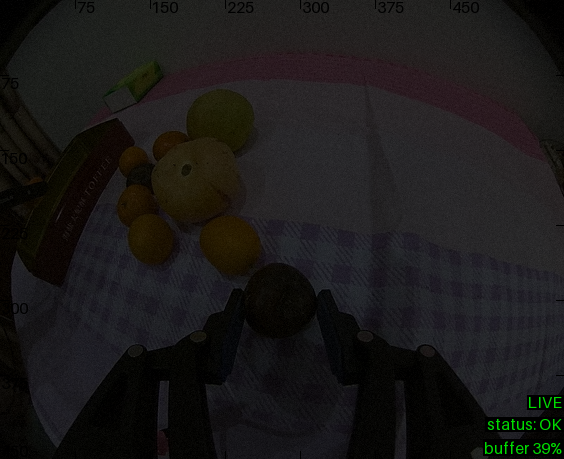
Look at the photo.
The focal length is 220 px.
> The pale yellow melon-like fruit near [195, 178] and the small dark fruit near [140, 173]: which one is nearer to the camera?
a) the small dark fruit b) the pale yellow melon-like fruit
b) the pale yellow melon-like fruit
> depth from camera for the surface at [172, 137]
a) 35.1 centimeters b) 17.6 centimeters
b) 17.6 centimeters
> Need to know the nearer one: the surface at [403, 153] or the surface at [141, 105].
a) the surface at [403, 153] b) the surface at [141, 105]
a) the surface at [403, 153]
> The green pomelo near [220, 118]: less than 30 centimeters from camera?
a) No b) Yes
b) Yes
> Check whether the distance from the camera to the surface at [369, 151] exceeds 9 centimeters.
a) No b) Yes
b) Yes
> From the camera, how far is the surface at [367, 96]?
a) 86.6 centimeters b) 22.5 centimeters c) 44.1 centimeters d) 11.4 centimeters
b) 22.5 centimeters
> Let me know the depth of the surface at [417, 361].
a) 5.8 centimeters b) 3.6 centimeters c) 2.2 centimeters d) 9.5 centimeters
a) 5.8 centimeters
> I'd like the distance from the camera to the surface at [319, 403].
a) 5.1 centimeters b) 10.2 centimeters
b) 10.2 centimeters
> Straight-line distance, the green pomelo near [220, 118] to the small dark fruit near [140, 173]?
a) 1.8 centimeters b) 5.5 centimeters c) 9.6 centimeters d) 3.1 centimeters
c) 9.6 centimeters
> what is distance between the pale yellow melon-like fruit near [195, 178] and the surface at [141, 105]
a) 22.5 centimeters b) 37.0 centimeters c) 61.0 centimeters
b) 37.0 centimeters
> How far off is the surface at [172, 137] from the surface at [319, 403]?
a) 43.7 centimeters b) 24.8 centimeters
b) 24.8 centimeters
